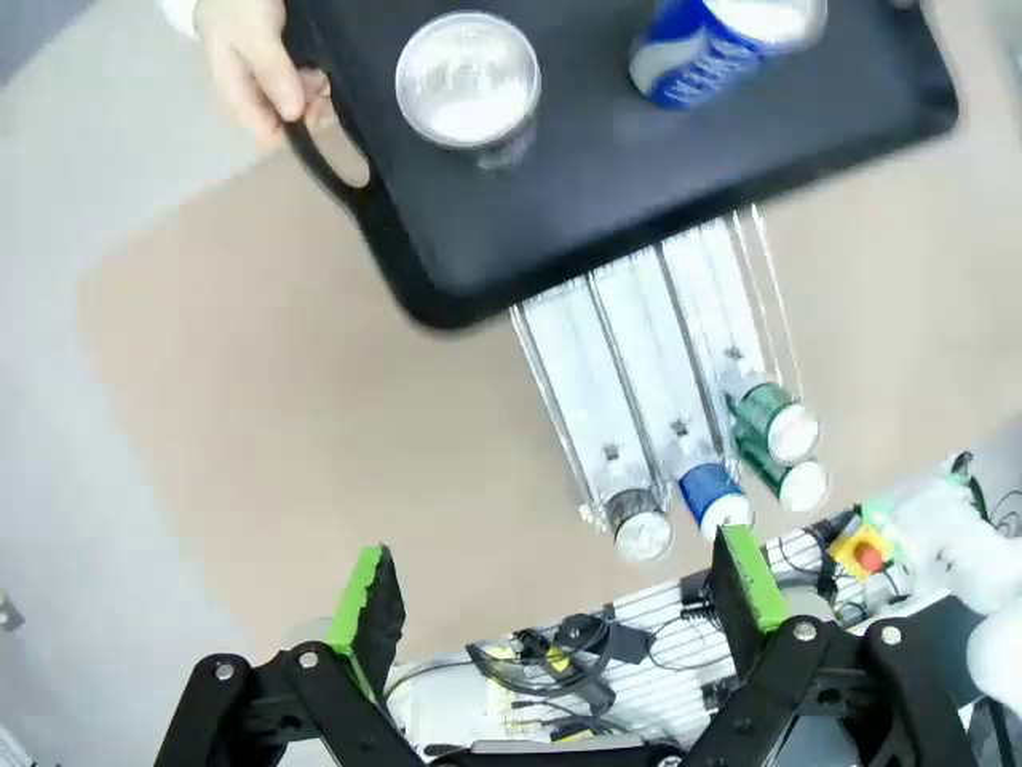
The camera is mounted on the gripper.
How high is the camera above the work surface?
about 55.7 centimeters
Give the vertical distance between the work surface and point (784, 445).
about 14.2 centimeters
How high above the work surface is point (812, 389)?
about 0.0 centimeters
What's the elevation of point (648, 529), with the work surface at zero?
about 12.7 centimeters
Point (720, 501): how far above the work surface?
about 14.0 centimeters
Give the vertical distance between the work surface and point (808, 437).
about 14.0 centimeters
